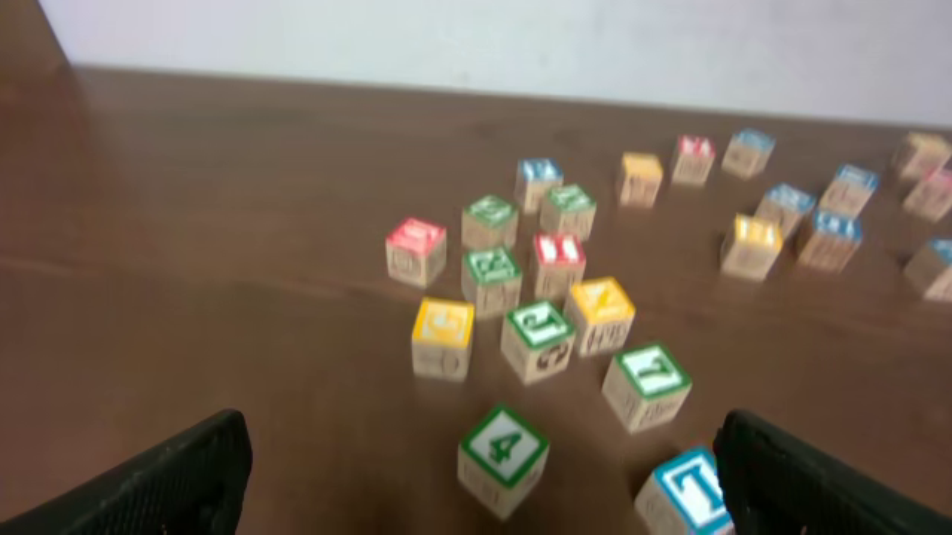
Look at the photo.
Which has the shorter real-world length, the cube at 418,238 or the yellow block at 444,318?
Answer:
The yellow block
With respect to the yellow block at 444,318, what is the relative position of the cube at 418,238 along the camera's left/right, up/down and forward/back axes?
Answer:
20 mm to the left, 47 mm up, 50 mm forward
